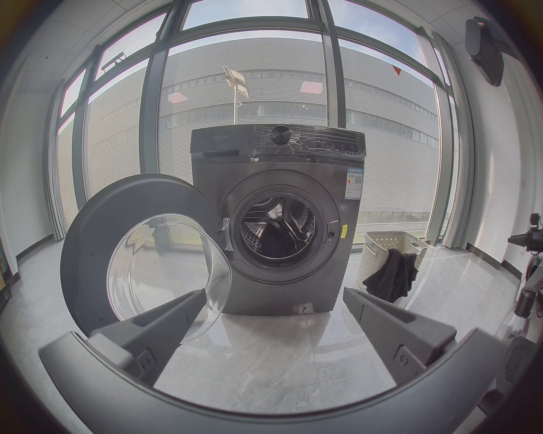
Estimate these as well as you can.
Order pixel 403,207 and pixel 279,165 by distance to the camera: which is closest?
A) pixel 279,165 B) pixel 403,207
A
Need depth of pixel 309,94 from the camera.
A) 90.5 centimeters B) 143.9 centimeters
A
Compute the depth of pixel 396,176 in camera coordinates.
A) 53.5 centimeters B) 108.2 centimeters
B
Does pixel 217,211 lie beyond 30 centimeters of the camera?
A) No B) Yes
B
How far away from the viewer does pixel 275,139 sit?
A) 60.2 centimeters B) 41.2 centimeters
B
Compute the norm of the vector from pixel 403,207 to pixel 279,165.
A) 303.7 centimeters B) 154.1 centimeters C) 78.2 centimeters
B
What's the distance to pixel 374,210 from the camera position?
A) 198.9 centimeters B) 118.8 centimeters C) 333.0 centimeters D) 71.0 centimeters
B
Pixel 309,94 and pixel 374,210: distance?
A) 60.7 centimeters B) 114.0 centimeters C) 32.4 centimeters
B
